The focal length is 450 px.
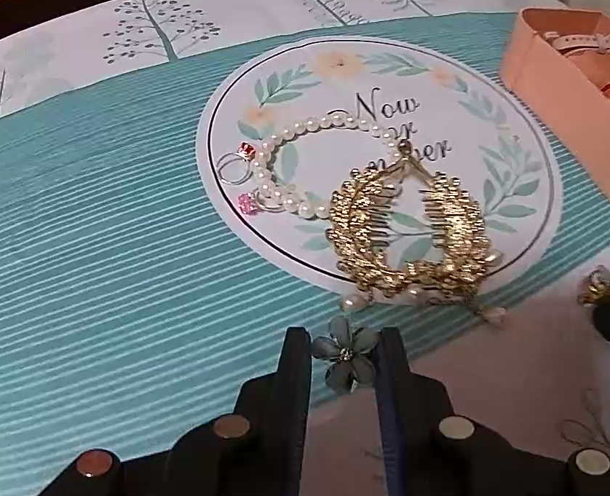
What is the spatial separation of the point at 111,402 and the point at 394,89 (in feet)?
0.753

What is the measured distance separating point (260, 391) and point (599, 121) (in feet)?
0.771

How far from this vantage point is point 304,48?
281 millimetres

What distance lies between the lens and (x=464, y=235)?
196 millimetres

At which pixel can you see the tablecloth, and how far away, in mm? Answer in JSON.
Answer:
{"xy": [45, 209], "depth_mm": 197}

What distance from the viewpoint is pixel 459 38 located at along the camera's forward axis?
12.12 inches

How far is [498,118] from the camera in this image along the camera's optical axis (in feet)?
0.828

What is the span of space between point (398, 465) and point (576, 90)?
0.791ft

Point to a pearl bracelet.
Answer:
(309, 133)

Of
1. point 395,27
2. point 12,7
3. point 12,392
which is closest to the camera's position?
point 12,392

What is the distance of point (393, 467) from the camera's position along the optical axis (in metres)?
0.079

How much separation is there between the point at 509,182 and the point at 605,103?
7.6 centimetres

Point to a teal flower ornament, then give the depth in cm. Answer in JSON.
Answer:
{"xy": [344, 357], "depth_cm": 13.5}

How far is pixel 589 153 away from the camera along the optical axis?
0.742ft

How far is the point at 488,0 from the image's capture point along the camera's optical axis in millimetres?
361

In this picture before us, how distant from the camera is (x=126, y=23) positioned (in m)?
0.300

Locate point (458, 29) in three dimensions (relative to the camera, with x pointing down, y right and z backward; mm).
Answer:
(-176, 123, -315)

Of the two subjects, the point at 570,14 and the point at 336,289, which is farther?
the point at 570,14

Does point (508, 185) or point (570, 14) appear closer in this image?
point (508, 185)

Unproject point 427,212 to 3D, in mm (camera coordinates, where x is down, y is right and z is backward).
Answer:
(-17, 58, -207)
